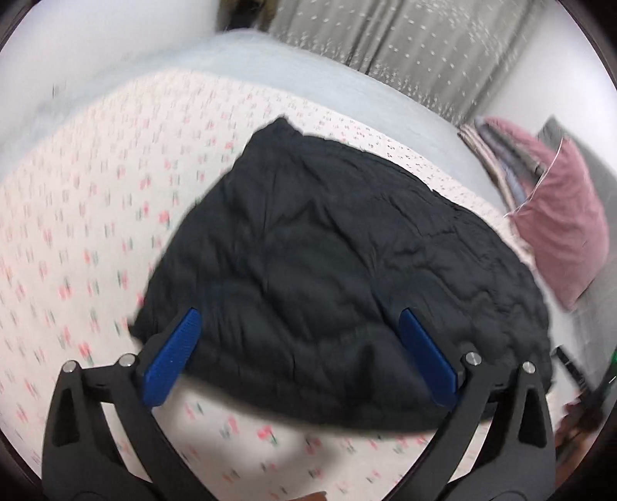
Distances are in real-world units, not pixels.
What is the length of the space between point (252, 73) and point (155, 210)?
472mm

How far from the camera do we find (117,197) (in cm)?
18.6

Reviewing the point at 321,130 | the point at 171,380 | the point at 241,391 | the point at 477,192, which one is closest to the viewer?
the point at 171,380

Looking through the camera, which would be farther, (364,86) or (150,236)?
(364,86)

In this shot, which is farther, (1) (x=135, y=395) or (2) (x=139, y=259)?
(2) (x=139, y=259)

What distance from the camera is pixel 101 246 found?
0.519 feet

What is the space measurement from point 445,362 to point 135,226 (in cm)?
23.9

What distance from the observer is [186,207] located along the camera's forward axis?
20.6 cm

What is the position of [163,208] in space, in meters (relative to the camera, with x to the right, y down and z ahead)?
(-0.129, -0.039, 0.198)

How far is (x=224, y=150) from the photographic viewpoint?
0.265 metres

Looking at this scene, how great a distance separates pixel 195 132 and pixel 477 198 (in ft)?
2.148

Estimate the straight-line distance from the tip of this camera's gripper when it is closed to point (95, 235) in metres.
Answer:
0.196

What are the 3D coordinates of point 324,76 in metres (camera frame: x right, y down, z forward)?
(0.083, -0.552, 0.611)

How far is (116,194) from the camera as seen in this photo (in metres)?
0.187

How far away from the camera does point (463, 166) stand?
0.599m

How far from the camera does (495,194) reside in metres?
0.614

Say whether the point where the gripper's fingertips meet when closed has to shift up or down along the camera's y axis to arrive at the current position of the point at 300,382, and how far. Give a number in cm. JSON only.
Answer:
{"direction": "down", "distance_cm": 3.9}

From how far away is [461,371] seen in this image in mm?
56

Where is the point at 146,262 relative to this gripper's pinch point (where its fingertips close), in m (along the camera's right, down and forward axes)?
(-0.125, -0.023, 0.036)

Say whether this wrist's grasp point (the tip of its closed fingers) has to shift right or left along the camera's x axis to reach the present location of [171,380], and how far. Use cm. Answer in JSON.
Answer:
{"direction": "left", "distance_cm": 4.6}

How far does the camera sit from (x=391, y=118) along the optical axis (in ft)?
1.842

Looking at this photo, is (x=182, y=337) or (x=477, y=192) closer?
(x=182, y=337)

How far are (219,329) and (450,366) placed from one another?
111 millimetres

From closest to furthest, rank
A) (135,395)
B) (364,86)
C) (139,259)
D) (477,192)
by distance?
(135,395), (139,259), (477,192), (364,86)

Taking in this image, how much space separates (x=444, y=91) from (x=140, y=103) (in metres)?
2.399

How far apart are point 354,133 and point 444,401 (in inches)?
17.61

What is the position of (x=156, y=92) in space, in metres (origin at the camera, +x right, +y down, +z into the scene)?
(-0.261, -0.288, 0.306)
